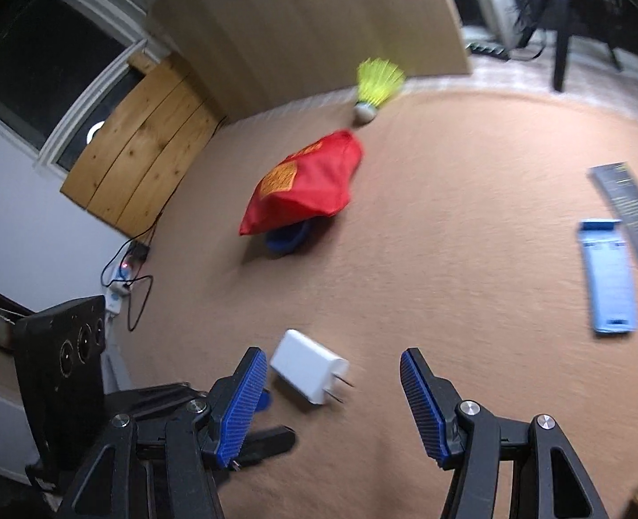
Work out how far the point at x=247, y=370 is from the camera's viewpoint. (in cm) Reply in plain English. The point at x=247, y=370 lies at roughly 9.4 cm from the camera.
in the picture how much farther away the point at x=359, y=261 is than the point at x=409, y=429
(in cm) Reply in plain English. The distance from the camera to the point at x=359, y=261 exceeds that to the point at x=409, y=429 by 7.6 cm.
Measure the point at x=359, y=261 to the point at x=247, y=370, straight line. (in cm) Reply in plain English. The distance from the point at x=359, y=261 to the point at x=247, y=370 is 13.7 cm.
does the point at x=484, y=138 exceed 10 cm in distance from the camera yes
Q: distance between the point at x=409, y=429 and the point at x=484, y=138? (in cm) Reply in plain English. The point at x=484, y=138 lies at a distance from the point at x=409, y=429 of about 23.8 cm.
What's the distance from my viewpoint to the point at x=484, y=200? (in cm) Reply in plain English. Looking through the camera, the point at x=484, y=200 is about 17.3 cm away.
